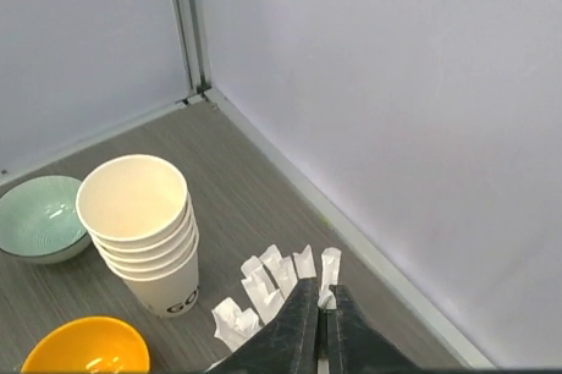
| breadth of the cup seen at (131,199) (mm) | 88 |
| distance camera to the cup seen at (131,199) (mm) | 407 |
